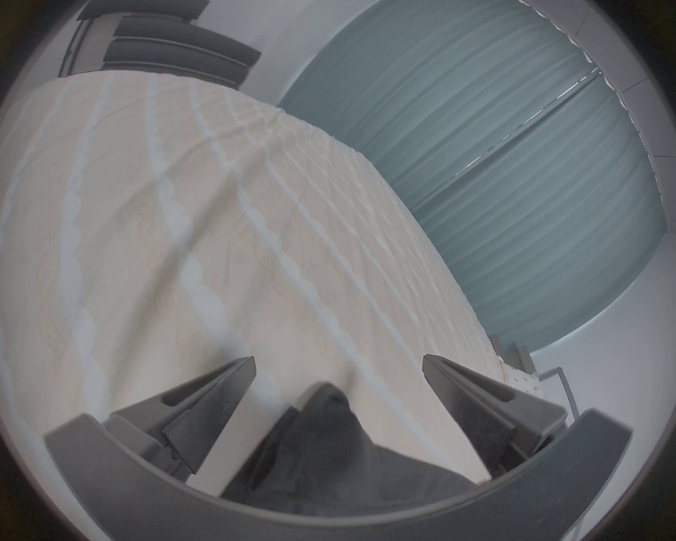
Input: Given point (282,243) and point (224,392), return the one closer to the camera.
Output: point (224,392)
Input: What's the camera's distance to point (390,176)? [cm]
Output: 124.4 cm
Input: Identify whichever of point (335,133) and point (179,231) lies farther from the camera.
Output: point (335,133)
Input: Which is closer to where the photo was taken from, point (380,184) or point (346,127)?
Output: point (380,184)
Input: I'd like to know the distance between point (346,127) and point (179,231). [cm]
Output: 164.3 cm
